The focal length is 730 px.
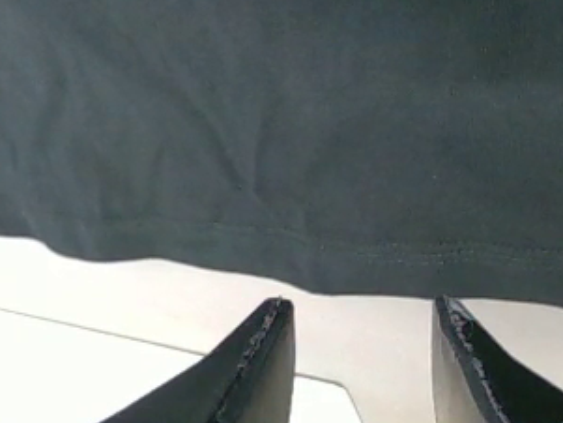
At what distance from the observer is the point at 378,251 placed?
0.219 metres

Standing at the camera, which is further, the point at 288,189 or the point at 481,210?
the point at 288,189

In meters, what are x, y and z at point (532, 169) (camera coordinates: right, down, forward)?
(0.062, -0.010, 0.176)

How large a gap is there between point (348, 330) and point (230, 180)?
0.255 feet

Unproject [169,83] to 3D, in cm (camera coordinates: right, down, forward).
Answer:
(-3.5, -4.0, 23.4)

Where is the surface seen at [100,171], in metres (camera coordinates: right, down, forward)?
(-0.067, -0.015, 0.283)

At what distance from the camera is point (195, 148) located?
0.800 ft

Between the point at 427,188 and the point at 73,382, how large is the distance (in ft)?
0.828

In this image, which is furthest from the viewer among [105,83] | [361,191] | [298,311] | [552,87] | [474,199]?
[298,311]

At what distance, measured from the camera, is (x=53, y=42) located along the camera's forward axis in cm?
25.6

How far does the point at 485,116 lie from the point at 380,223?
1.99 inches

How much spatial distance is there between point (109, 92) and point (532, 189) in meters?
0.147

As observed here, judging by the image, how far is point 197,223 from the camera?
26.4cm

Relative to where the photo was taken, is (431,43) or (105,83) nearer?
(431,43)

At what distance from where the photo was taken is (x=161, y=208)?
0.272 metres

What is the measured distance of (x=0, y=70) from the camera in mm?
285

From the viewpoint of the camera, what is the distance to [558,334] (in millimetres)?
215

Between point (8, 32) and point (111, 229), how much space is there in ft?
0.268

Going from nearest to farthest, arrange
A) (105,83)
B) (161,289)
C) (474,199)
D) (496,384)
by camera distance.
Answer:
(496,384) < (474,199) < (105,83) < (161,289)

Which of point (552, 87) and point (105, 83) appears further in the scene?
point (105, 83)

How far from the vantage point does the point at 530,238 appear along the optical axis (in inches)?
7.37

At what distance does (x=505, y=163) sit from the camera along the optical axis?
0.179 metres

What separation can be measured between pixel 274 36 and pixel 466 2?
0.189ft
